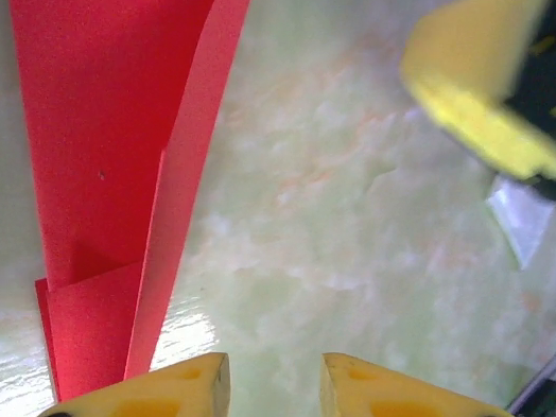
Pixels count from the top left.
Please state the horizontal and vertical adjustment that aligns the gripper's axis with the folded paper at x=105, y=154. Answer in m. Move 0.05 meters left and 0.03 meters up.
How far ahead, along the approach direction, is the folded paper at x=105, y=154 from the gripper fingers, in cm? I'd say 5 centimeters.
